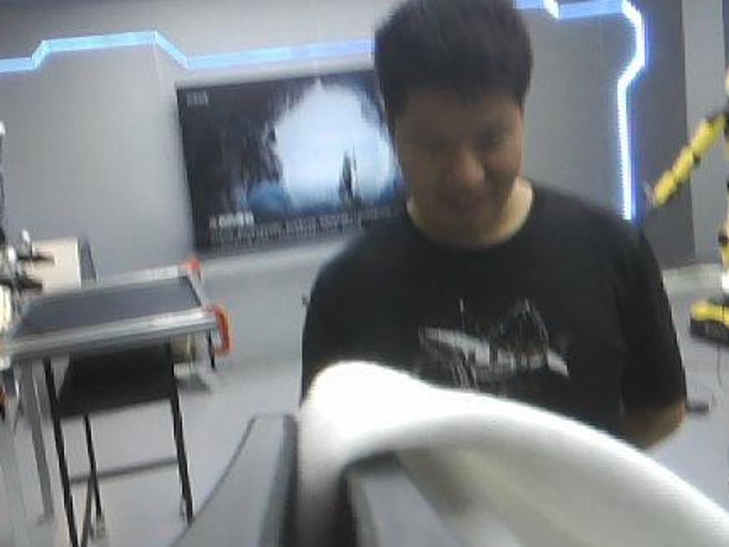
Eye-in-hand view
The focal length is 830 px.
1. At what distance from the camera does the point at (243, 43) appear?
~5.4 meters
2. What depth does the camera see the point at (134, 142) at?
~5.4 meters
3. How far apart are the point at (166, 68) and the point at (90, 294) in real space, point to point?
~2.5 meters
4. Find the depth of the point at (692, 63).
~5.7 meters
